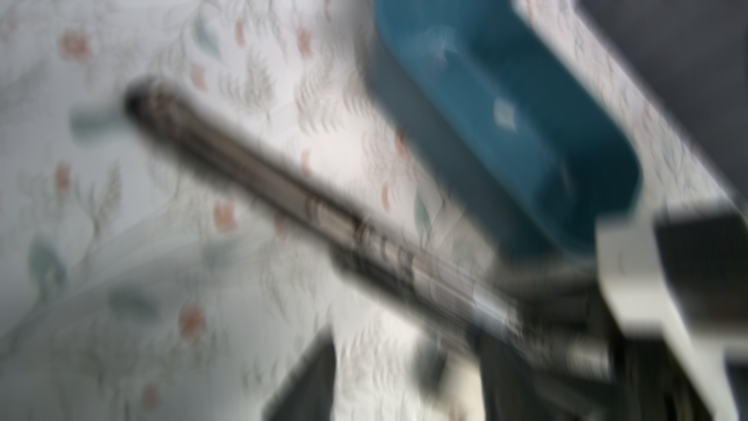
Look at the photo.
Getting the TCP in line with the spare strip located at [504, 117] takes 10.3 cm right and 0.5 cm up.
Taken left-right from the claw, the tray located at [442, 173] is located 3.0 cm right.
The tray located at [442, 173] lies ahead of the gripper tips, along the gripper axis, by 15.1 cm.
